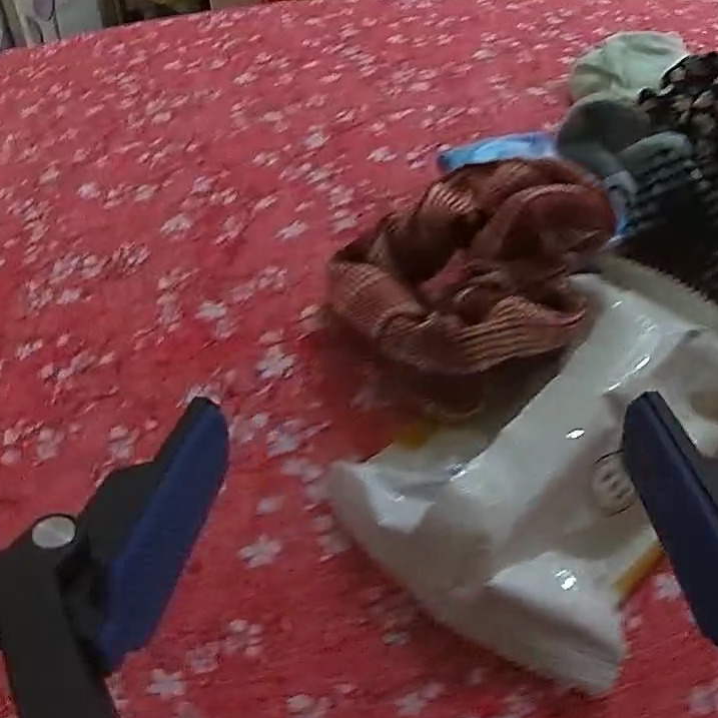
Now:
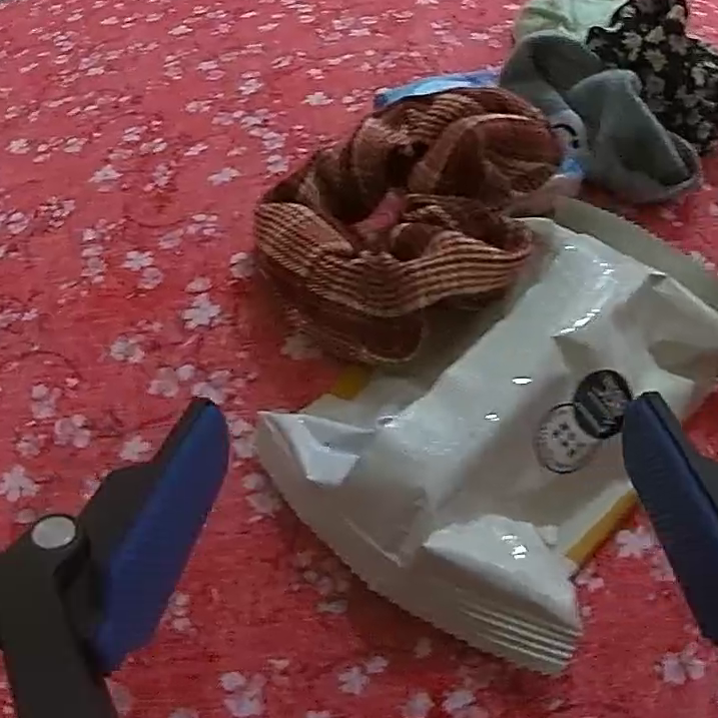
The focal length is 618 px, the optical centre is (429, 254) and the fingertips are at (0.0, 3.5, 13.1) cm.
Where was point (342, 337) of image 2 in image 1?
[410, 393]
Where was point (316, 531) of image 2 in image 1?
[386, 570]
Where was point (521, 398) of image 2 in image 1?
[574, 449]
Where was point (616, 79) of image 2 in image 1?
[667, 143]
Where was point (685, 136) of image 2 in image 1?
out of view
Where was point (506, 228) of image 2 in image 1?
[561, 294]
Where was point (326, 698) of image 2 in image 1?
out of view
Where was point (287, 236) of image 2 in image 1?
[360, 296]
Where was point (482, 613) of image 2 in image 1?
[534, 642]
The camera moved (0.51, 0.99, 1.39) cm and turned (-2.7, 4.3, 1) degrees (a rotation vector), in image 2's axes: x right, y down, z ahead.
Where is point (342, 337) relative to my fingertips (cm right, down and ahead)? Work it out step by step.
Same point in image 1: (410, 393)
Lens distortion: small
Without the rotation = (410, 393) rotated by (2.7, -4.3, -1) degrees = (366, 364)
Disparity in y = 364 - 337 = 27 px
Pixels from centre = 364 - 254 = 110 px
Depth = (focal length × move down - pixels from centre × move ahead) / disparity = (618 × 0.99 - 110 × 1.39) / 27 = (611.82 - 152.9) / 27 = 458.92 / 27 = 17.0 cm
Right of the camera = (x - centre x) × depth / focal length = (342 - 429) × 17.0 / 618 = -2.4 cm
Down from the camera = (y - centre y) × depth / focal length = (337 - 254) × 17.0 / 618 = 2.3 cm
From the fingertips = (right, down, depth) - fingertips = (-2.4, 2.3, 17.0) - (0.0, 3.5, 13.1) = (-2.4, -1.2, 3.9) cm
Would the fingertips close on that exact spot? no
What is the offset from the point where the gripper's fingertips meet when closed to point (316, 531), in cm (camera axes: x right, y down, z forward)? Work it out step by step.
Same point in image 1: (386, 570)
Lens distortion: too large to triangulate
Estimated depth ≈ 13.5 cm
Right of the camera ≈ -2.7 cm
Down from the camera ≈ 6.6 cm
From the fingertips = (right, down, depth) - fingertips = (-2.7, 6.6, 13.5) - (0.0, 3.5, 13.1) = (-2.7, 3.1, 0.4) cm
Would the fingertips close on that exact spot? no
